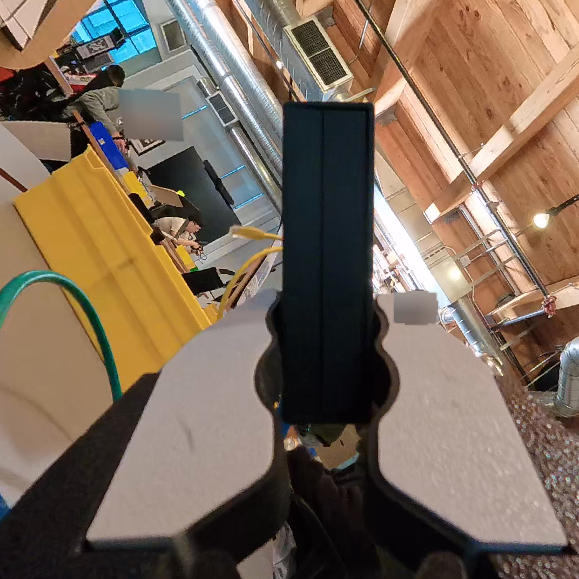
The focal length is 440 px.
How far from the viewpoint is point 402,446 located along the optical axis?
0.237 feet

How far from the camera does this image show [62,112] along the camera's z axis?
3.74 metres

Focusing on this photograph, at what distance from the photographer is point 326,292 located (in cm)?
11.4

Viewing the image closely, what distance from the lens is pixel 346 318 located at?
0.372 feet

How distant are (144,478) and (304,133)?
0.09 meters

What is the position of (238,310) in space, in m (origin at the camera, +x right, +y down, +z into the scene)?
(-0.013, 0.007, 0.117)

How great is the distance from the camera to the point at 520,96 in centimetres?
319.5

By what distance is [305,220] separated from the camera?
0.11m

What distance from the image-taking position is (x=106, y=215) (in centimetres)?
49.9

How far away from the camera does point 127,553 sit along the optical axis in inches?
2.34

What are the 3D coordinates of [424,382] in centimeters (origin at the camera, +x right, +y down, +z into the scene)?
(2.9, 2.0, 8.7)

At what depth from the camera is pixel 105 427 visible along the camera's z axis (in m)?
0.08

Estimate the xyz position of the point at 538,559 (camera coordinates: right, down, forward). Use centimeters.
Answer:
(3.4, 3.7, 5.3)
